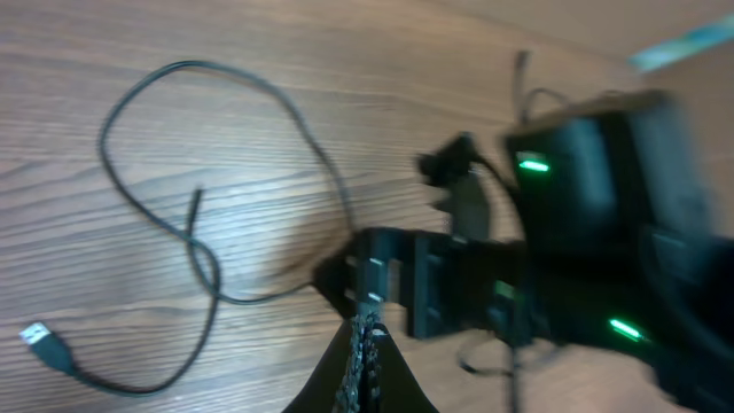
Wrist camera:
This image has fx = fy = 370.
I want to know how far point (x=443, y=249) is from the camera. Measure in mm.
234

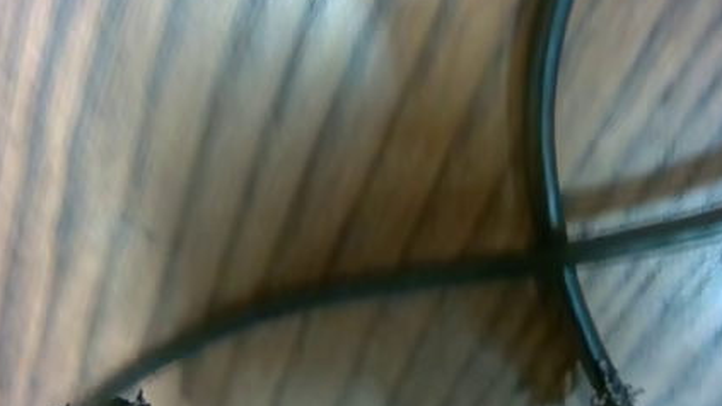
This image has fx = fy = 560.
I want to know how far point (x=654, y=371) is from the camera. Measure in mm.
98

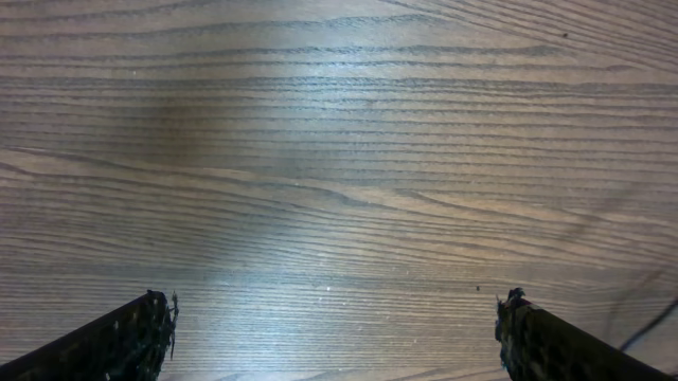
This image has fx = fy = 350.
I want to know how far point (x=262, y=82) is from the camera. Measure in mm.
215

